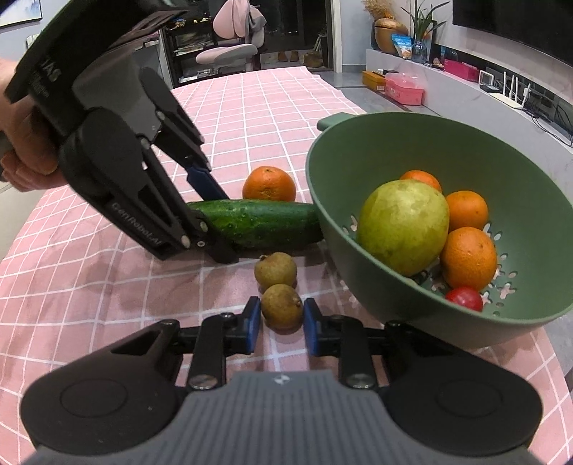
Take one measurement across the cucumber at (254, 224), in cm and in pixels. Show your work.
True size: about 3.7 cm
Opposite edges: (253, 249), (256, 200)
Size in the image = sqrt((256 - 253)^2 + (249 - 200)^2) = 49 px
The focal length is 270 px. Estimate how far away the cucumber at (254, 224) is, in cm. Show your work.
Distance = focal length * true size / size in the image = 270 * 3.7 / 49 = 20.4 cm
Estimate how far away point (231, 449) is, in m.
0.038
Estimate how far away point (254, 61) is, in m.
1.846
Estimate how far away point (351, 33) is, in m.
2.049
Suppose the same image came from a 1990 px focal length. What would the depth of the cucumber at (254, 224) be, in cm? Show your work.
Distance = focal length * true size / size in the image = 1990 * 3.7 / 49 = 150.3 cm
